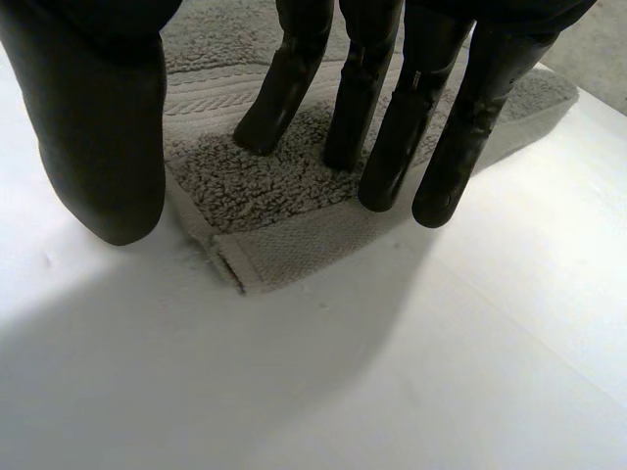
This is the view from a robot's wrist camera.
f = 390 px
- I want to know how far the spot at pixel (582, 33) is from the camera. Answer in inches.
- The camera is 20.0 in from the spot at pixel (582, 33).
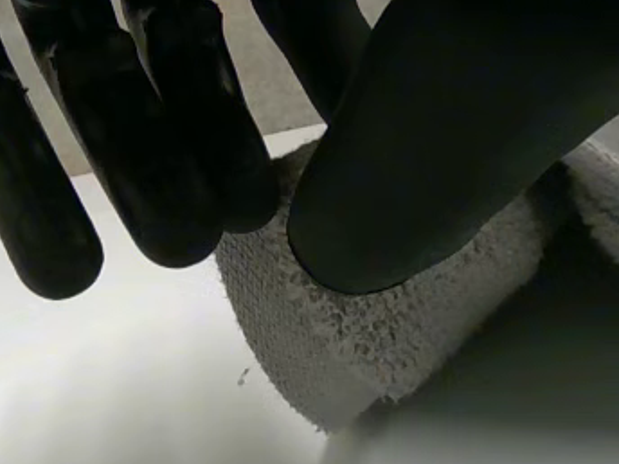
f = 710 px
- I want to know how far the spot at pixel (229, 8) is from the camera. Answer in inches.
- The camera is 24.2 in from the spot at pixel (229, 8).
